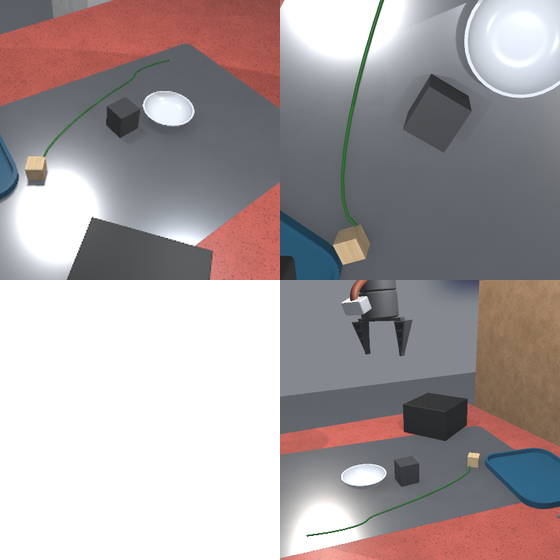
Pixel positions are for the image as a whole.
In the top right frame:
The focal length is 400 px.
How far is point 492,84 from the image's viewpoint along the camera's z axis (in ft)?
1.211

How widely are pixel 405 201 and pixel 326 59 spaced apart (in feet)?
0.562

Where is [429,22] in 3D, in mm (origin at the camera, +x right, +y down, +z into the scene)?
(9, -108, 373)

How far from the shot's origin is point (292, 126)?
0.419 metres

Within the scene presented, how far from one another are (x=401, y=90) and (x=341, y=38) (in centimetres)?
7.5

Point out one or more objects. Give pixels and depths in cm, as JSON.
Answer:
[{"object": "block", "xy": [437, 113], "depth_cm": 35.1}, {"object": "bowl", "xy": [525, 43], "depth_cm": 37.1}, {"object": "cube", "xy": [351, 244], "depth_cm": 43.5}]

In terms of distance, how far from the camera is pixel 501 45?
1.223ft

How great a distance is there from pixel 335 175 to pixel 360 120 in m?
0.070

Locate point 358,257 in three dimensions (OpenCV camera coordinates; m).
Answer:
(-0.067, 0.129, 0.441)

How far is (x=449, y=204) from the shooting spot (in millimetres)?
441

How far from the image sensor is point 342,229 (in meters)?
0.461

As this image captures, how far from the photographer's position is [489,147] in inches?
16.32

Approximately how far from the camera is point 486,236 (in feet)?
1.488

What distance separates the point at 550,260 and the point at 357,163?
244mm

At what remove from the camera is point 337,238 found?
445mm
